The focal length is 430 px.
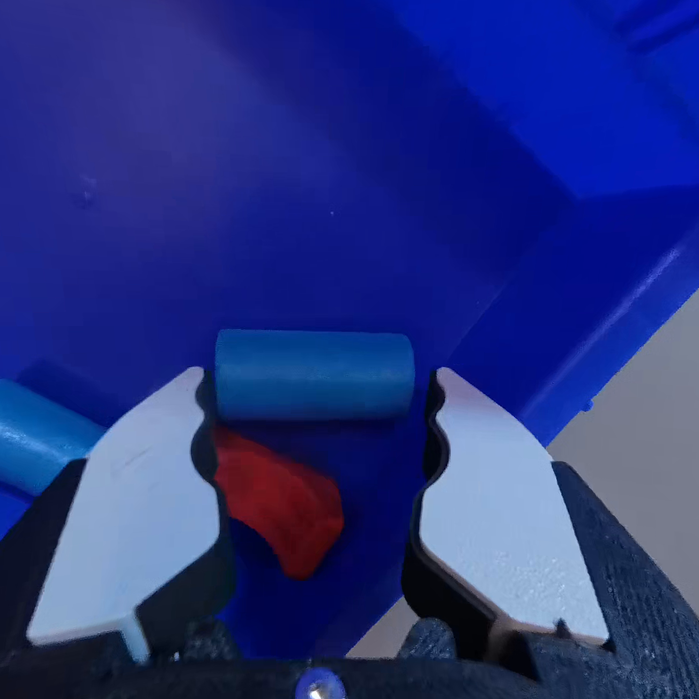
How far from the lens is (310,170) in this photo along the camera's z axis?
145 millimetres

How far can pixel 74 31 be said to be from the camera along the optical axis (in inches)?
4.99

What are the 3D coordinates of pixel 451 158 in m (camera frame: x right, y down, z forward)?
(0.032, -0.059, 0.150)

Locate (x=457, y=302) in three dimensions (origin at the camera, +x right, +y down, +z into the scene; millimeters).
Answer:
(38, -15, 163)

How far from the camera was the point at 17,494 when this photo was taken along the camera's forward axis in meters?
0.134

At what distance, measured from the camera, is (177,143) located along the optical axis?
13.8 cm

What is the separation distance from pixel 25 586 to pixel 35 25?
146 mm

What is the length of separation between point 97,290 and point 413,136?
0.376 feet

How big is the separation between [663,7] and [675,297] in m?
0.063

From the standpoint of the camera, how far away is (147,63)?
5.17 inches

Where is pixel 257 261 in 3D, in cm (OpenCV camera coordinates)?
(-3.2, -2.8, 14.9)

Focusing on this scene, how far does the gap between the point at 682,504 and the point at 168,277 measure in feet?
0.799

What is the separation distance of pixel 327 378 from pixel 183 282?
61mm

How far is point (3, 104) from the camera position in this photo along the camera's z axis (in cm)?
12.8

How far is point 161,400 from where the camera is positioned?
104mm

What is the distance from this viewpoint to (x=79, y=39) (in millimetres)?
127

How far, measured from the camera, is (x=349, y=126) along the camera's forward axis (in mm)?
144
